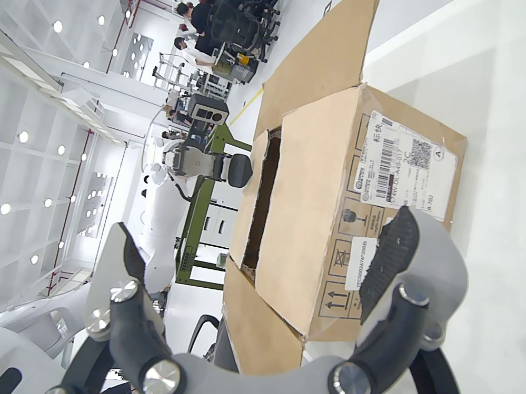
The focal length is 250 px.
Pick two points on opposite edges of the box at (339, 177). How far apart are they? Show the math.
Physical span ≈ 31.0 cm
Edges: (251, 159), (454, 202)
Span in pixels = √((454 − 251)² + (202 − 159)²) = 208 px
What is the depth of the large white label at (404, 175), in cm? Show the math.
Physical span ≈ 7.7 cm
Edges: (397, 208), (415, 132)
Span in pixels = √((415 − 397)² + (208 − 132)²) = 78 px
Distance from the camera = focal length × physical span ÷ span in pixels = 250 × 7.7 ÷ 78 = 24.7 cm
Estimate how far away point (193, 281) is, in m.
1.071
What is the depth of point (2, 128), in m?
4.245
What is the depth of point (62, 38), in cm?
470.1
